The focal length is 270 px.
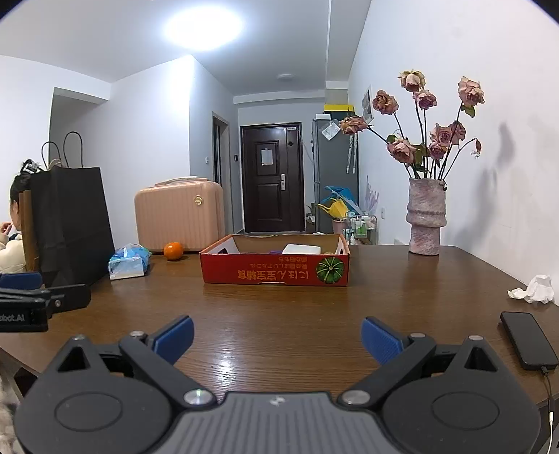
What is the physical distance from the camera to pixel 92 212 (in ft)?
2.07

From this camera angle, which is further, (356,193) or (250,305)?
(356,193)

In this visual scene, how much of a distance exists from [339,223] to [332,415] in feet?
9.61

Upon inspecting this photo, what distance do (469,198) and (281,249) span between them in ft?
2.24

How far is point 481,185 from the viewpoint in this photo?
26.76 inches

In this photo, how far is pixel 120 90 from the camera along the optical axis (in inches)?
113.78

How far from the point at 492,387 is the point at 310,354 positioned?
0.30 meters

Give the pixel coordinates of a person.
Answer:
(5, 244)

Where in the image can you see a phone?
[529, 340]

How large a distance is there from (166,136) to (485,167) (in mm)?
3153

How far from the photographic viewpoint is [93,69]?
7.783 ft

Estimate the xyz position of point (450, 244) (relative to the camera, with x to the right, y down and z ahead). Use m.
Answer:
(0.687, 0.054, 0.924)

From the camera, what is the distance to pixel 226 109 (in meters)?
4.25

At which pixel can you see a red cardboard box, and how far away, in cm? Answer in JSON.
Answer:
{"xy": [274, 271], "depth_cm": 55.2}

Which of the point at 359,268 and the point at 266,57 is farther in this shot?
the point at 266,57

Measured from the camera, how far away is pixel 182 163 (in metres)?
2.95

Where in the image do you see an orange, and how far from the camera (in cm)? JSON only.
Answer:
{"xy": [173, 250], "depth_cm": 77.5}

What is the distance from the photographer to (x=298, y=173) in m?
4.98

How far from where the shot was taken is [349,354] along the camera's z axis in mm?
309

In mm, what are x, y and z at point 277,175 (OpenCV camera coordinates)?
(-37, -967, 5023)

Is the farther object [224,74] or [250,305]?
[224,74]
